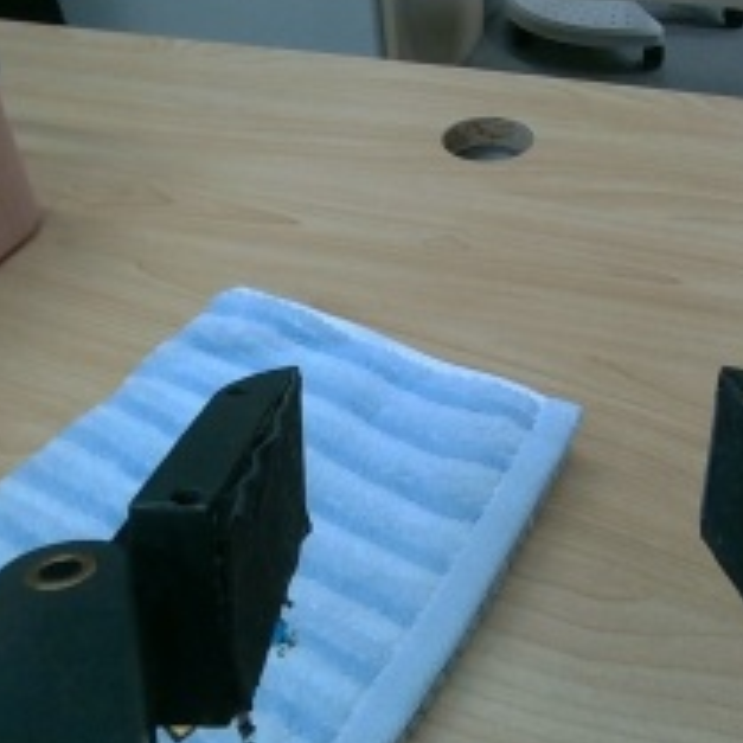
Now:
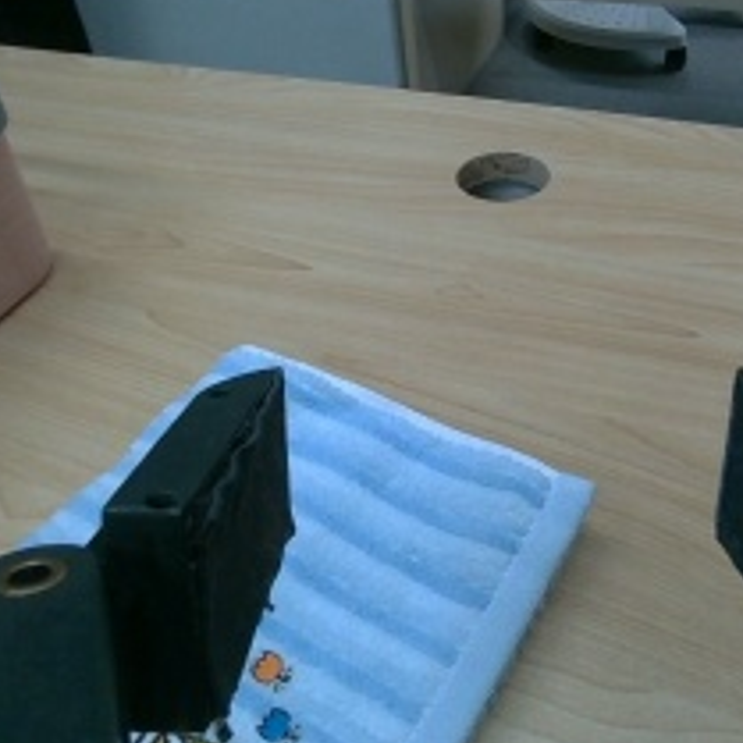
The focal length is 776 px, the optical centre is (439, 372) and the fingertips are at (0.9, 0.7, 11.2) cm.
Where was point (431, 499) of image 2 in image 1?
[423, 425]
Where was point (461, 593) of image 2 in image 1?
[453, 509]
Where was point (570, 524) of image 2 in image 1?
[559, 443]
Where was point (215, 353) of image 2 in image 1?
[205, 299]
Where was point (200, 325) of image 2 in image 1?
[191, 274]
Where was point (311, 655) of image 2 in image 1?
[306, 568]
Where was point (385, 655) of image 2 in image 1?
[379, 567]
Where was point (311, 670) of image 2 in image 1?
[306, 581]
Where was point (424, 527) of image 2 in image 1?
[416, 451]
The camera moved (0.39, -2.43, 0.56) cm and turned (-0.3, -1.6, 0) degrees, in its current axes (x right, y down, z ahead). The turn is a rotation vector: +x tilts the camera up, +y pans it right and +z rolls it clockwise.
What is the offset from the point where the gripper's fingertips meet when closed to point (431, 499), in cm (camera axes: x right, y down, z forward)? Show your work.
In image 1: (423, 425)
Lens distortion: small
With the camera's turn undone = (423, 425) rotated by (0.3, 1.6, 0) degrees = (445, 421)
Shift in y = 421 - 499 = -78 px
Pixels from centre = 421 - 372 = 49 px
Depth = (focal length * move down - pixels from centre * move ahead) / shift = (776 * (-2.43) - 49 * 0.56) / (-78) = (-1885.68 - 27.44) / (-78) = -1913.12 / (-78) = 24.5 cm
Right of the camera = (x - centre x) * depth / focal length = (431 - 439) * 24.5 / 776 = -0.3 cm
Down from the camera = (y - centre y) * depth / focal length = (499 - 372) * 24.5 / 776 = 4.0 cm
From the fingertips = (right, down, depth) - fingertips = (-0.3, 4.0, 24.5) - (0.9, 0.7, 11.2) = (-1.2, 3.3, 13.3) cm
Between the fingers? no
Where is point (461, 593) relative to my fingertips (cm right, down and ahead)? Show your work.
In image 1: (453, 509)
Lens distortion: small
With the camera's turn undone = (453, 509) rotated by (0.3, 1.6, 0) degrees = (475, 505)
Shift in y = 505 - 593 = -88 px
Pixels from centre = 505 - 372 = 133 px
Depth = (focal length * move down - pixels from centre * move ahead) / shift = (776 * (-2.43) - 133 * 0.56) / (-88) = (-1885.68 - 74.48) / (-88) = -1960.16 / (-88) = 22.3 cm
Right of the camera = (x - centre x) * depth / focal length = (461 - 439) * 22.3 / 776 = 0.6 cm
Down from the camera = (y - centre y) * depth / focal length = (593 - 372) * 22.3 / 776 = 6.4 cm
From the fingertips = (right, down, depth) - fingertips = (0.6, 6.4, 22.3) - (0.9, 0.7, 11.2) = (-0.3, 5.7, 11.1) cm
Between the fingers? no
